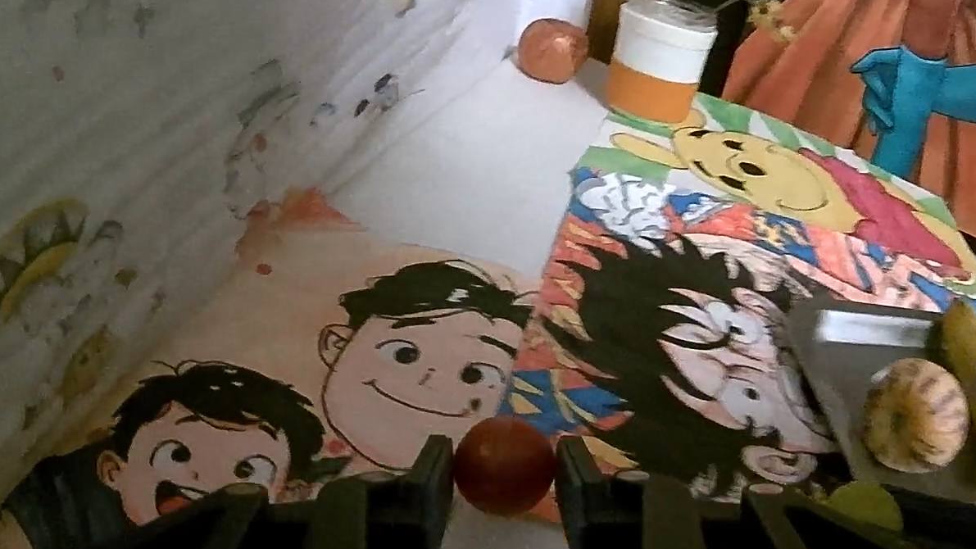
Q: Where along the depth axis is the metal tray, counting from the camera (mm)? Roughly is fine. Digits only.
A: 301
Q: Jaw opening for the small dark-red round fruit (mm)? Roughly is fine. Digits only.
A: 26
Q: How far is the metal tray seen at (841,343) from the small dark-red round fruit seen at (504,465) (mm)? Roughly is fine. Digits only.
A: 243
